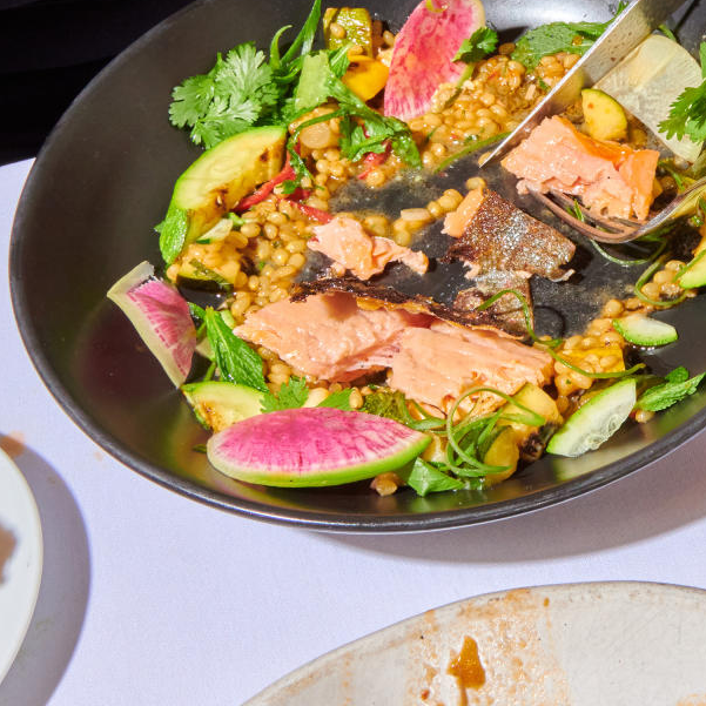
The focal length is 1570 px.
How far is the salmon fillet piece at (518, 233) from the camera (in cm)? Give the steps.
Edge pixels: (457, 208), (569, 277)
Actual span: about 4.8 cm
Span in the image = sqrt((569 - 457)^2 + (277 - 208)^2) = 132 px
Distance from the camera = focal length * actual span / span in the image = 1570 * 4.8 / 132 = 57.1 cm
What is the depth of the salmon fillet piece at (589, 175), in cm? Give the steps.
Edge pixels: (513, 149), (658, 194)
Actual span: about 5.7 cm
Span in the image = sqrt((658 - 513)^2 + (194 - 149)^2) = 152 px
Distance from the camera = focal length * actual span / span in the image = 1570 * 5.7 / 152 = 58.9 cm
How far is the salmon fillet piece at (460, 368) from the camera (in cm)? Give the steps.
Edge pixels: (393, 356), (542, 386)
Actual span: about 5.2 cm
Span in the image = sqrt((542 - 393)^2 + (386 - 356)^2) = 152 px
Distance from the camera = focal length * actual span / span in the image = 1570 * 5.2 / 152 = 53.7 cm
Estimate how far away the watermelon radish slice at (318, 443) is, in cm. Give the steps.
Edge pixels: (206, 444), (428, 444)
Actual span: about 7.1 cm
Span in the image = 428 - 206 = 222 px
Distance from the camera = focal length * actual span / span in the image = 1570 * 7.1 / 222 = 50.2 cm
